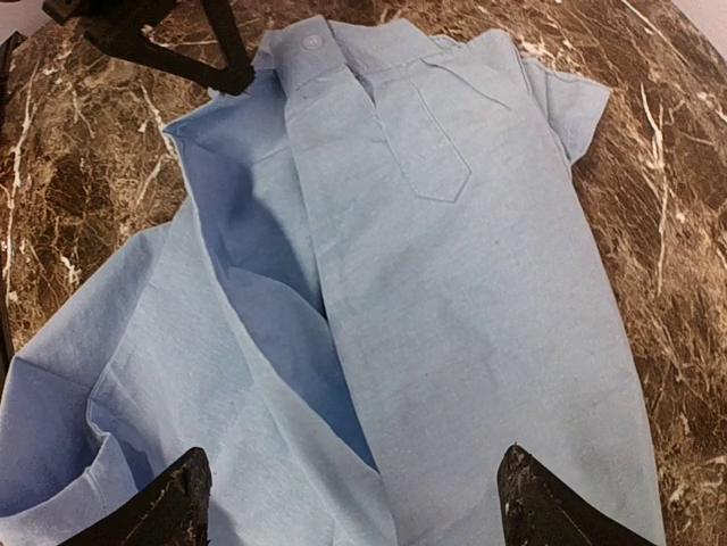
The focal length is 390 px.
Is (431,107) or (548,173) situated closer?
(548,173)

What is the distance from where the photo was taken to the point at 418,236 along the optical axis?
17.7 centimetres

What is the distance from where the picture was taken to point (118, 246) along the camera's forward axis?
228mm

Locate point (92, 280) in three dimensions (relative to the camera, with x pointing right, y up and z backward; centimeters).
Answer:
(-15.9, -0.4, -20.2)

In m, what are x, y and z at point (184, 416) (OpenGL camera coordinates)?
(-0.093, -0.079, -0.190)

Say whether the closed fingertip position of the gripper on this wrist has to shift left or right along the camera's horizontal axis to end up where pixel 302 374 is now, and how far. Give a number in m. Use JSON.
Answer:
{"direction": "left", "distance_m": 0.021}

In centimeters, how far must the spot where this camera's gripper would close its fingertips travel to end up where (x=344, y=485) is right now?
6.4

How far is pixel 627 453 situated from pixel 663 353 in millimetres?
80

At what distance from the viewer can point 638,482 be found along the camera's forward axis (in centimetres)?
13.7

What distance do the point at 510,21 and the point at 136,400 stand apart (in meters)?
0.373

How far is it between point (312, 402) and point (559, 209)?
0.145 m

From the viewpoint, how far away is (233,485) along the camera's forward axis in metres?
0.181

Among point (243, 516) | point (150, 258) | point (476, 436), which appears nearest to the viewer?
point (476, 436)

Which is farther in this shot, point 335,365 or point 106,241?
point 106,241

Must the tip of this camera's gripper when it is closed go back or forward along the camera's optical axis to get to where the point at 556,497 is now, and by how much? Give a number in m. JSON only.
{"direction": "back", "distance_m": 0.030}

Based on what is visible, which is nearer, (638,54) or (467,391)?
(467,391)

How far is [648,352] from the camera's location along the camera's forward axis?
0.183 meters

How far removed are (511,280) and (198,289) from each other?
0.164 meters

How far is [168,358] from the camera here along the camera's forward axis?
19.9cm

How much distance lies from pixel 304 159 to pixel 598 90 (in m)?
0.212

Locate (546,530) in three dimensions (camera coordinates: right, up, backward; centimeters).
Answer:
(4.1, -5.5, -6.4)

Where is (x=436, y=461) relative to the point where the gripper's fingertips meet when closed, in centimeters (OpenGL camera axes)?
(3.5, -2.8, -5.8)

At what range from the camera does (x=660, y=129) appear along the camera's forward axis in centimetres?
21.4

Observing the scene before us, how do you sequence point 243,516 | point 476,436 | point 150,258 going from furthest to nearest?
point 150,258
point 243,516
point 476,436

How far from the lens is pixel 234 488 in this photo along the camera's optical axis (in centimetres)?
18.1

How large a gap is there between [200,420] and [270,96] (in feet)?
0.625

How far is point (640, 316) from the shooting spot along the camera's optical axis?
0.189m
